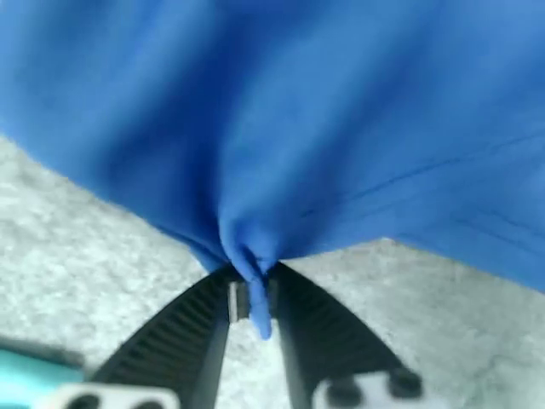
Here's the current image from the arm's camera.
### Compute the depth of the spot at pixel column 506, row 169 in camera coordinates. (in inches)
4.6 in.

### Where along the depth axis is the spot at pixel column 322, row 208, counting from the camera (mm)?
121 mm.

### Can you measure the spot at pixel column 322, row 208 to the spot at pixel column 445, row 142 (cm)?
4.2 cm.

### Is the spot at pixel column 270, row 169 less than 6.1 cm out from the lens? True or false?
False.

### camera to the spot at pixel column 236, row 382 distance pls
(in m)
0.154 m.

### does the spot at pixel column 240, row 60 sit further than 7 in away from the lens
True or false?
False.

